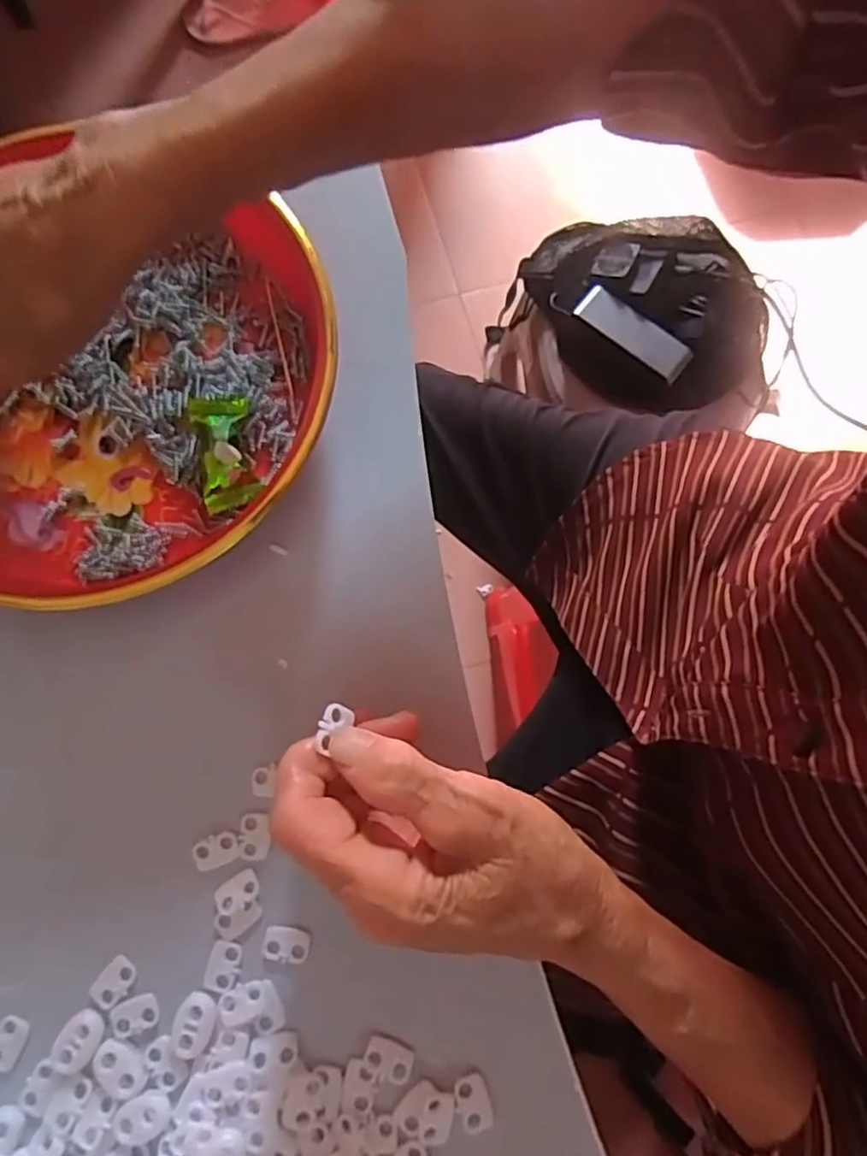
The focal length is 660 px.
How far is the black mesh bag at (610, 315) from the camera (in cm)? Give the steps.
Edge pixels: (484, 329), (768, 329)
Actual size ~ 31.9 cm
Apparent size = 768 - 484 = 284 px
Distance = focal length * actual size / apparent size = 660 * 31.9 / 284 = 74.1 cm
